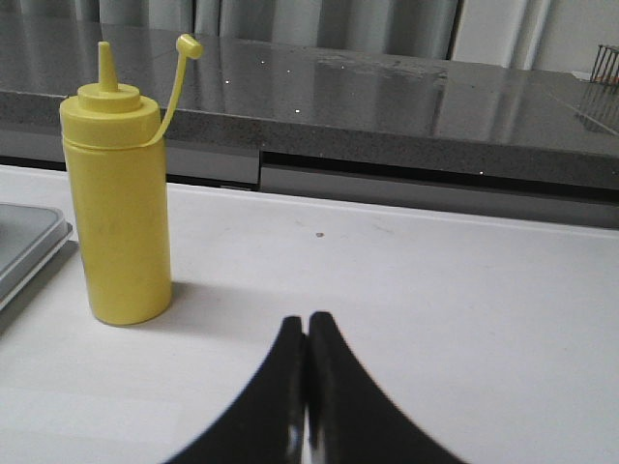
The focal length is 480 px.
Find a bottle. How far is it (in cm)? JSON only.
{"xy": [112, 126], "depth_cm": 29.6}
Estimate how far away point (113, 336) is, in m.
0.351
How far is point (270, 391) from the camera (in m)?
0.081
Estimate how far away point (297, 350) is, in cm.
9.6
